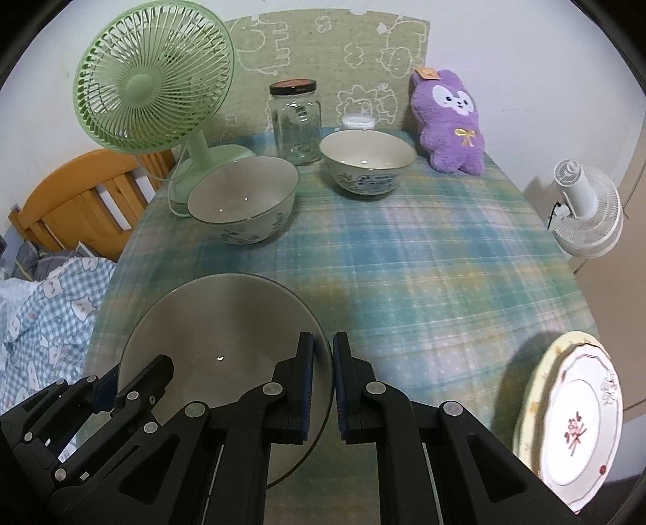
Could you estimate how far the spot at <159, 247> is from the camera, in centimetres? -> About 29.2 cm.
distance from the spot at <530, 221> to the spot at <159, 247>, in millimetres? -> About 580 mm.
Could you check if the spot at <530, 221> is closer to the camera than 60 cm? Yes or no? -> Yes.
